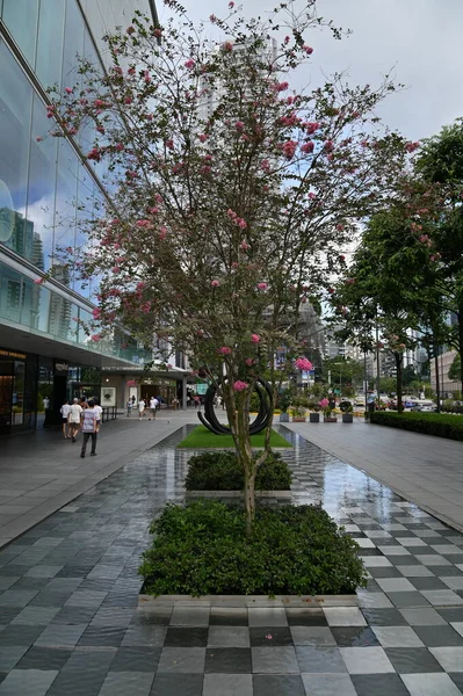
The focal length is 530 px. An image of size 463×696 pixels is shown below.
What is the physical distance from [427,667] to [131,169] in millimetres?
5843

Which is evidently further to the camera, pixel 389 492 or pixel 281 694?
pixel 389 492

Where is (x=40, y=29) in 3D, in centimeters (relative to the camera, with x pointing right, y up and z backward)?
(-538, 895, -1499)

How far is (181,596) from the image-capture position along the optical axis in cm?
454

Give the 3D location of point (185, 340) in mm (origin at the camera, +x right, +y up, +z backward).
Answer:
(-466, 76, -5359)

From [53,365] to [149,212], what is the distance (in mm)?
20946

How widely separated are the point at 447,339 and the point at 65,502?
19.3 m

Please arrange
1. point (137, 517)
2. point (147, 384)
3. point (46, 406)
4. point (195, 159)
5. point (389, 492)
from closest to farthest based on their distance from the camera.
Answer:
point (195, 159), point (137, 517), point (389, 492), point (46, 406), point (147, 384)

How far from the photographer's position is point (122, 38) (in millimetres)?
6801

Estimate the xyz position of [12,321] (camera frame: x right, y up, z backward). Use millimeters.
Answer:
(-5197, 619, -12641)

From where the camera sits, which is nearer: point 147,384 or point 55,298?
point 55,298

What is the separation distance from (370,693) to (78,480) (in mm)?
8582

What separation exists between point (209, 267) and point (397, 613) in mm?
3761

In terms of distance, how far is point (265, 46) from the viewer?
583cm

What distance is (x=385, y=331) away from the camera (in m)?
7.14

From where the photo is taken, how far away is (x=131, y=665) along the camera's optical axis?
360cm

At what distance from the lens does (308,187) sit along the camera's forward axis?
19.1 ft

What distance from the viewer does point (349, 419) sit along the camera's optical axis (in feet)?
111

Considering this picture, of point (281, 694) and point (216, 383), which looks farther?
point (216, 383)

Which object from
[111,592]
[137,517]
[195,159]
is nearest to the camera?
[111,592]

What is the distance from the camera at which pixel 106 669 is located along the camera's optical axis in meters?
3.54

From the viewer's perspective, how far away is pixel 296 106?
19.4 ft

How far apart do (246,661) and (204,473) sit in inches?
238
